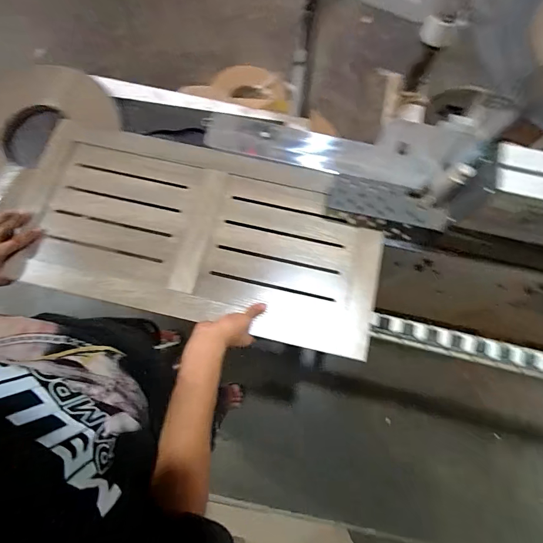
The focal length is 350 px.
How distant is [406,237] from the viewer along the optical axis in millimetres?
765

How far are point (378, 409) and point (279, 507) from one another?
22.73 inches

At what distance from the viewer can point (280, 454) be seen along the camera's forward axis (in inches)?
60.75

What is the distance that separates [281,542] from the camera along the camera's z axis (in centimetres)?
114.1

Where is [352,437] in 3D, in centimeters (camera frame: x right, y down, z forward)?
(35.4, 72.2, 153.3)

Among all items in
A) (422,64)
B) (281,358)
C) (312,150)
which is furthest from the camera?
(281,358)

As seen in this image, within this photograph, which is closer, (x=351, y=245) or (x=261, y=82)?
(x=351, y=245)

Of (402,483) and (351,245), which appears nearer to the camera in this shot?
(351,245)

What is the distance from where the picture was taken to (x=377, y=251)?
75.5cm

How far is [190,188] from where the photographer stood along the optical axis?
76.1 cm

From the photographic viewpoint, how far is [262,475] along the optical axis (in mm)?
1507

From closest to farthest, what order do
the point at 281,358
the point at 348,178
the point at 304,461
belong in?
the point at 348,178 < the point at 304,461 < the point at 281,358

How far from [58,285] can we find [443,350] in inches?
30.89

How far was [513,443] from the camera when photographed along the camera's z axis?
157.8 centimetres

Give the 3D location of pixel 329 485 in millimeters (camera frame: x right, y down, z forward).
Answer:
(245, 899, 1479)

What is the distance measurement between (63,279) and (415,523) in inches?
63.13

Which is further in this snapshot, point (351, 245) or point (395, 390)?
point (395, 390)

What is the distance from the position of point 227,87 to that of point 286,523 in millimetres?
1986

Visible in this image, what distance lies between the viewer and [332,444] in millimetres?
1543

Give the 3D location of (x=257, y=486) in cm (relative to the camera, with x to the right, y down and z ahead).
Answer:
(-5.8, 90.8, 148.8)

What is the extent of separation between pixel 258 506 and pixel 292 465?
20.6 cm

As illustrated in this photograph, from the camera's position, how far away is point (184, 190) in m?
0.761

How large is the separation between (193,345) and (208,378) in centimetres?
6.0
